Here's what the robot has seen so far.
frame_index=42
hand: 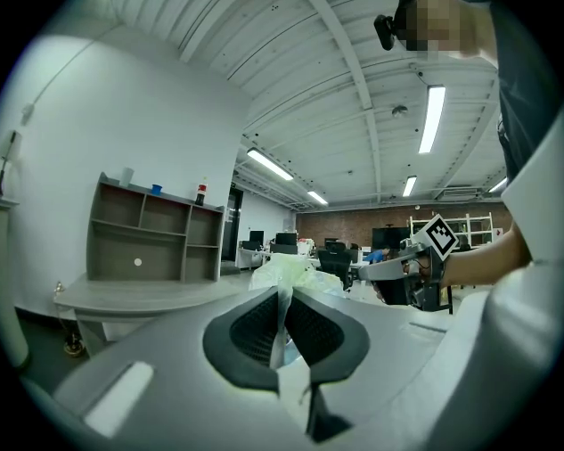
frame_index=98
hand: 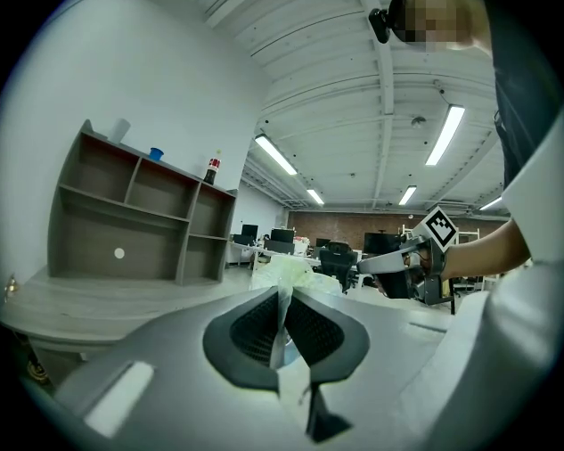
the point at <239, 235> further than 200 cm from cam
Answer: yep
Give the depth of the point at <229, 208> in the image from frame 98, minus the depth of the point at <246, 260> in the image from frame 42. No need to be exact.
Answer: -328 cm
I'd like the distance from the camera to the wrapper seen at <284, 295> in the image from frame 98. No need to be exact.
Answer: 10 cm
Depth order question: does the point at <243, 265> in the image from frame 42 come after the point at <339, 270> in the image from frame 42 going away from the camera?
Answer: yep
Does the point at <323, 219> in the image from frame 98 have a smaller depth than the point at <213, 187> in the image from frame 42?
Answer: nope
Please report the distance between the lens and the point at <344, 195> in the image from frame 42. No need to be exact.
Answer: 445 cm
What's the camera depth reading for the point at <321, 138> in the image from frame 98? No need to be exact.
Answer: 212 cm
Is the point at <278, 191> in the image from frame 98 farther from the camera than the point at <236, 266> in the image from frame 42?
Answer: yep
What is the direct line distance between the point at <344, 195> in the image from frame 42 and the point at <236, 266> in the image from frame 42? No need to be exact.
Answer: 429 cm
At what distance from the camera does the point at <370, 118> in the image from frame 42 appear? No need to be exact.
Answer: 130 cm
